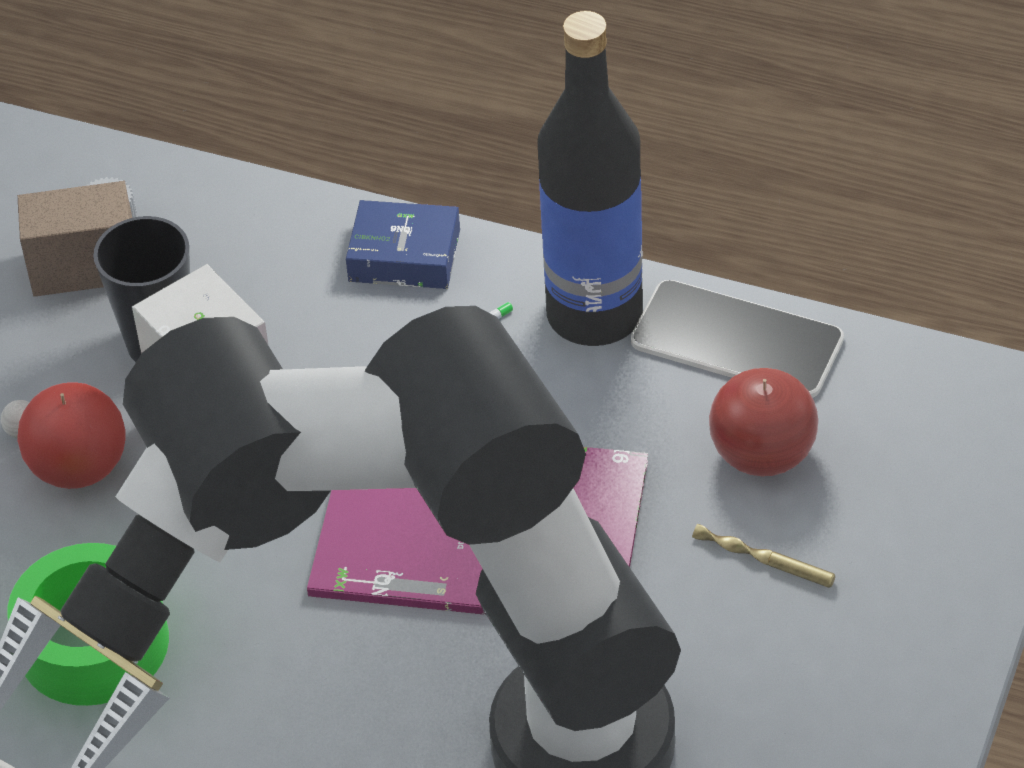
- depth to the spot at pixel (x=820, y=333): 238 cm.
- the bottle located at (x=590, y=198) → the phone located at (x=734, y=335) length: 19 cm.
- distance between the spot at pixel (x=560, y=327) and the box located at (x=403, y=244): 15 cm.
- farther target (the spot at pixel (x=563, y=457), the phone located at (x=734, y=335)): The phone located at (x=734, y=335).
- the box located at (x=403, y=244) observed depth: 243 cm.
- viewer distance to the bottle located at (x=590, y=198): 227 cm.
